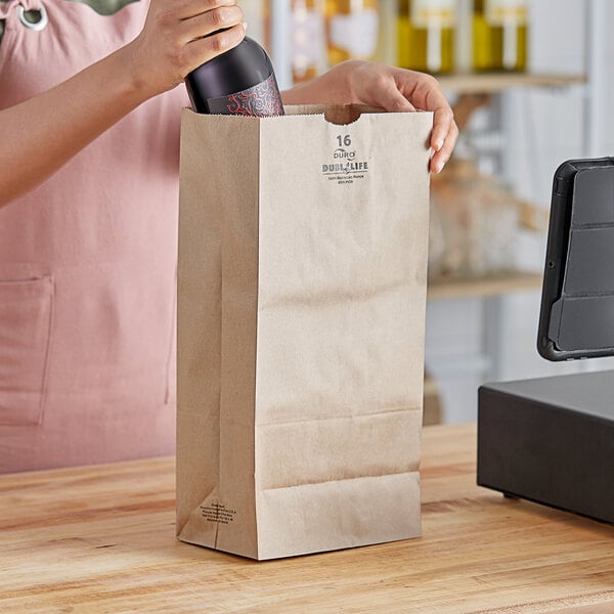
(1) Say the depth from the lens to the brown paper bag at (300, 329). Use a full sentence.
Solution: The camera depth at the brown paper bag at (300, 329) is 5.8 feet.
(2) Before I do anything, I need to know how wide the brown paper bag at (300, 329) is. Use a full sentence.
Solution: Measured across, the brown paper bag at (300, 329) comes to 0.7 feet.
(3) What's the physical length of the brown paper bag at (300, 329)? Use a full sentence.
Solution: The span of the brown paper bag at (300, 329) along its longest direction is 1.3 feet.
